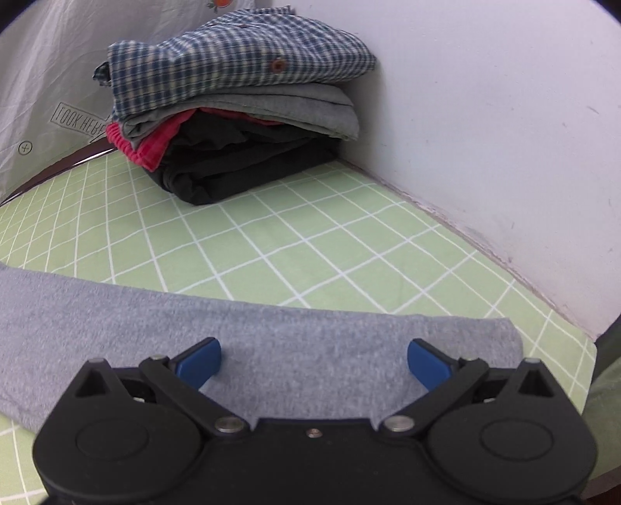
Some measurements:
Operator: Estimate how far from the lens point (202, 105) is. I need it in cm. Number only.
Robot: 19.4
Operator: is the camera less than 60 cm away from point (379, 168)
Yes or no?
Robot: Yes.
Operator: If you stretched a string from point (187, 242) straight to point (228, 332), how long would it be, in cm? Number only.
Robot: 10.2
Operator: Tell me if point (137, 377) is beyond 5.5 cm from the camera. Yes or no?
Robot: Yes.
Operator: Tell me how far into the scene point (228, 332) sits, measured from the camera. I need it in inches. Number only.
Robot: 6.3
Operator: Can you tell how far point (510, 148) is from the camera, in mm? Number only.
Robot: 186
